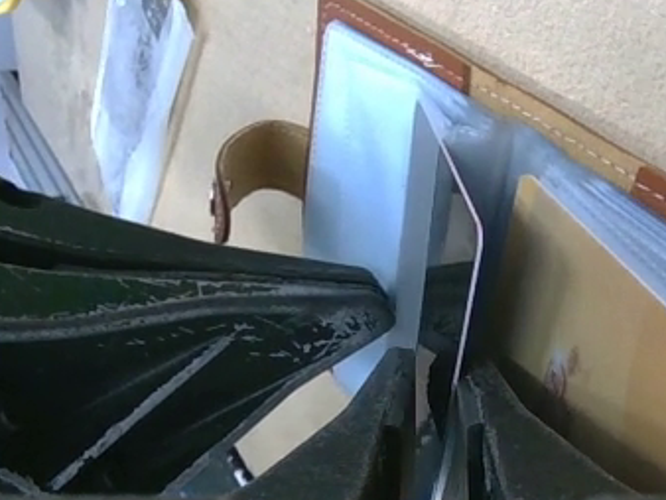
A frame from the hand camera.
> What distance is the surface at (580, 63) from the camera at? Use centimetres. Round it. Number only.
13
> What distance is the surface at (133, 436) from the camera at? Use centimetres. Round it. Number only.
17
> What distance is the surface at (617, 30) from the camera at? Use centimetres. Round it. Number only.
12
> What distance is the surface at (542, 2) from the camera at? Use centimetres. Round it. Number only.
13
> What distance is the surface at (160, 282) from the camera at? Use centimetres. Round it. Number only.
16
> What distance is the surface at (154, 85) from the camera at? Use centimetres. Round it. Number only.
32
